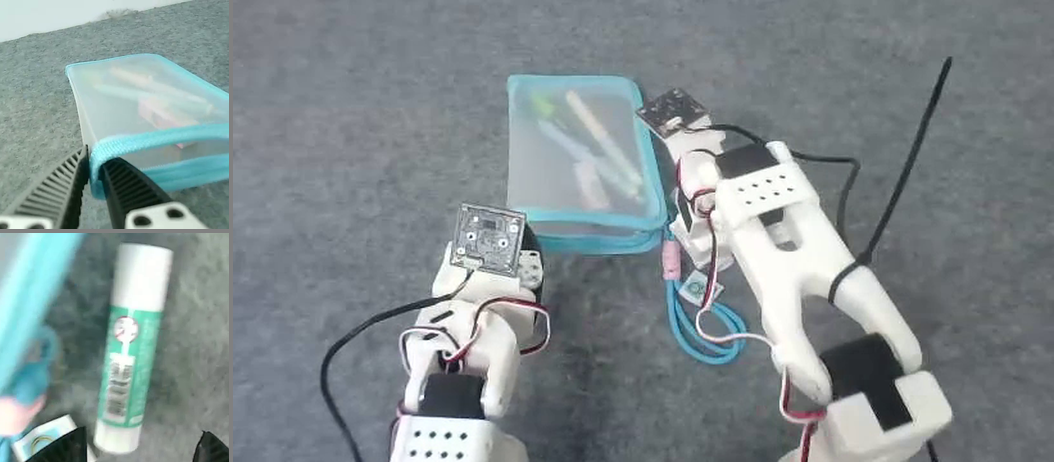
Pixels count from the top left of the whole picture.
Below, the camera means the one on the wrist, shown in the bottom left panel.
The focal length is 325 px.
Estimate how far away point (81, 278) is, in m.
0.136
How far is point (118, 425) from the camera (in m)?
0.137
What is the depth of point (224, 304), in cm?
14.1
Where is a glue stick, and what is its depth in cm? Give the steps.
Location: (132, 384)
Opposite edges: (112, 453), (146, 245)
Span in the image = sqrt((146 - 112)^2 + (453 - 245)^2) = 211 px
Real span: about 8.4 cm
Depth = focal length * real span / span in the image = 325 * 8.4 / 211 = 12.9 cm
